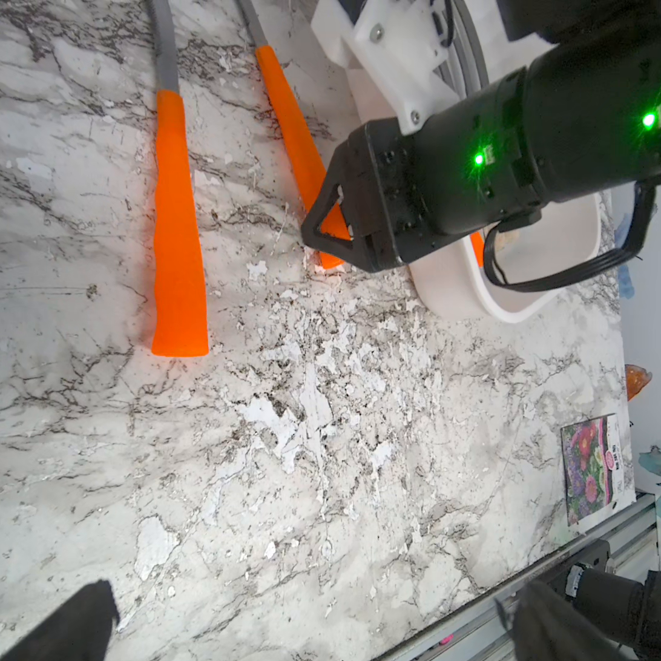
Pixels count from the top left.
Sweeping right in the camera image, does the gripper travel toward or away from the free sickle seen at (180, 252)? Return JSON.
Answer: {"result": "away from"}
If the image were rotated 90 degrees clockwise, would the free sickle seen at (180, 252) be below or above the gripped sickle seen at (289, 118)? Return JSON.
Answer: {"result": "above"}
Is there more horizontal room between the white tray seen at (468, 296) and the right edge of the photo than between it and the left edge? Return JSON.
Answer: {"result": "no"}
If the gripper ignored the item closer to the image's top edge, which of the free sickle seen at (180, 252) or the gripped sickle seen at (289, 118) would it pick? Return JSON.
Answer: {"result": "the free sickle"}
